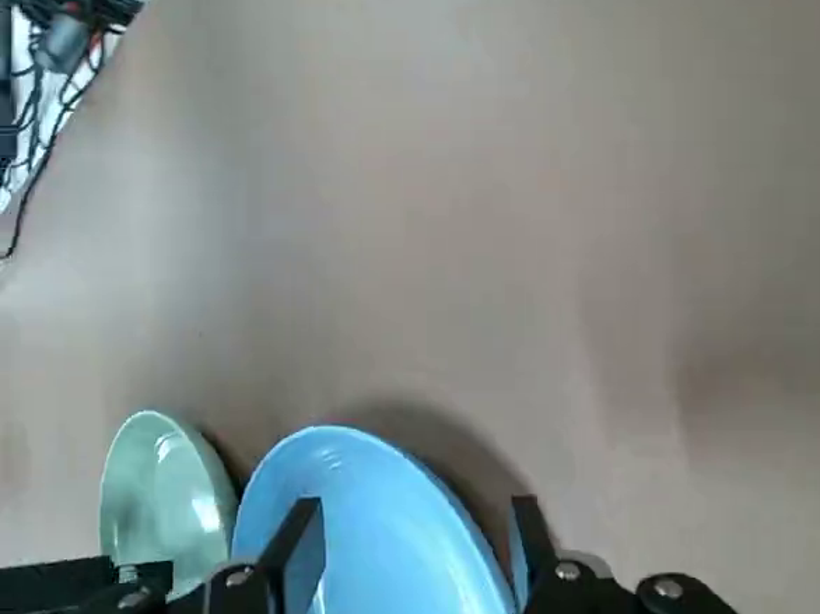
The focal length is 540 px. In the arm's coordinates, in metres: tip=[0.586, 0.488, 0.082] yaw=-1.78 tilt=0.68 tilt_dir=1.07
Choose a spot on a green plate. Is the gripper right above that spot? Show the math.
Green plate: at (165, 490)
Going straight down, the gripper lands at: (544, 474)
Offset right in the picture: about -0.307 m
Offset up in the picture: about -0.047 m
Picture right, in the arm's axes = (cos(yaw), sin(yaw)) = (cos(-1.78), sin(-1.78)) = (-0.208, -0.978)
Picture up, in the arm's axes = (-sin(yaw), cos(yaw)) = (0.978, -0.208)
Move = offset right * picture right + offset up * picture up = -0.307 * (-0.208, -0.978) + (-0.047) * (0.978, -0.208) = (0.018, 0.310) m
Target = tip + move = (0.586, 0.488) + (0.018, 0.310) = (0.604, 0.798) m
Length of the move = sqrt(0.018^2 + 0.310^2) = 0.311 m
Lined up (within 0.02 m)? 0.311 >= 0.02, so no
